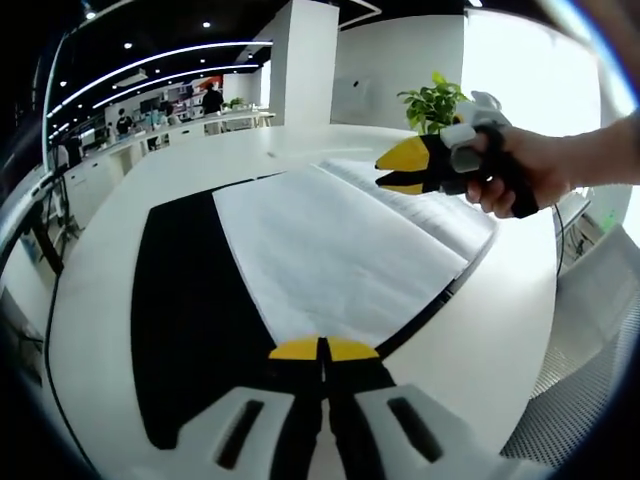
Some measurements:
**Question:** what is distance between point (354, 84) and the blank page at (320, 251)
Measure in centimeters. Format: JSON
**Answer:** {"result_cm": 359.7}

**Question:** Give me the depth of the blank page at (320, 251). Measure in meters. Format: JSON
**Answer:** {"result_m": 0.190}

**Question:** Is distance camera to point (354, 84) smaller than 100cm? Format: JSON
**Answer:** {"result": false}

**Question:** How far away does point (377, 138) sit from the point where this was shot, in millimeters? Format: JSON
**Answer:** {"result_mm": 788}

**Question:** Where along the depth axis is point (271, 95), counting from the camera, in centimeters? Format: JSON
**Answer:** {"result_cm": 250.2}

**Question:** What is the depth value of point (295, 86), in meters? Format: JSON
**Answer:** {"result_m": 2.226}

